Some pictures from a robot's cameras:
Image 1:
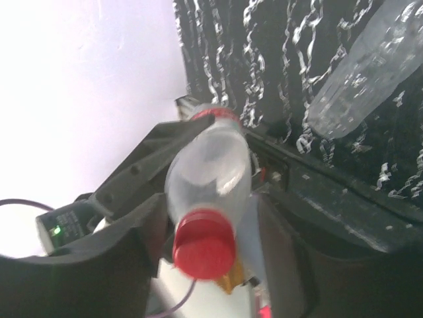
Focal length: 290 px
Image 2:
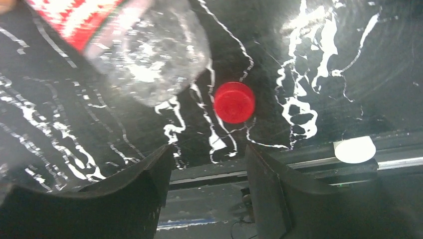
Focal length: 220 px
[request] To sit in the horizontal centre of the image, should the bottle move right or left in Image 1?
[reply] left
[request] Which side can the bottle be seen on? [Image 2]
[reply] left
